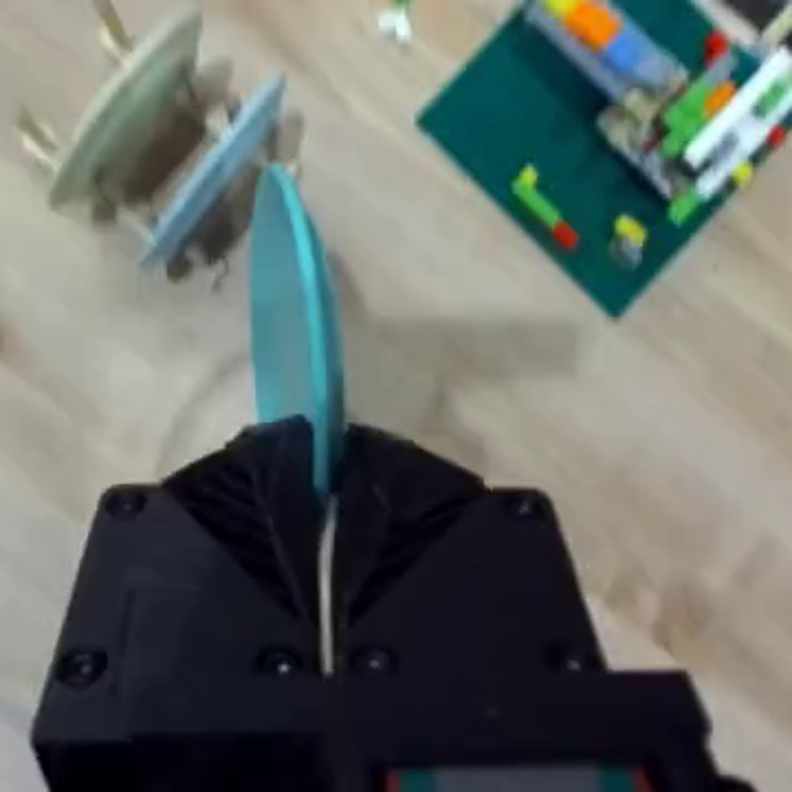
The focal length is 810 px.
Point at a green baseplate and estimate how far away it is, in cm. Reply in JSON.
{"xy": [511, 117], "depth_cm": 45.3}
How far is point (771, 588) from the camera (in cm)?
46.8
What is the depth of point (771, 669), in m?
0.468
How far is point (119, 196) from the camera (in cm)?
44.4
